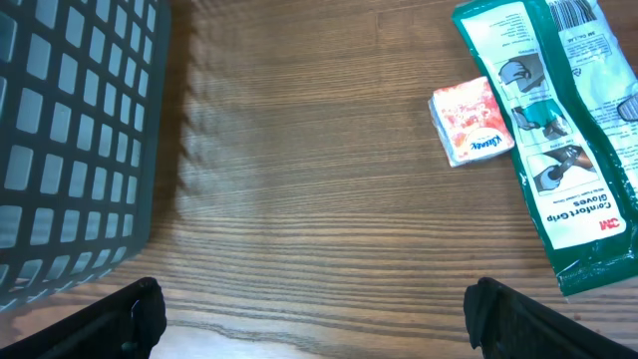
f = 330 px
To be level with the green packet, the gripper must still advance 172 millimetres.
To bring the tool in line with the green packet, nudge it right.
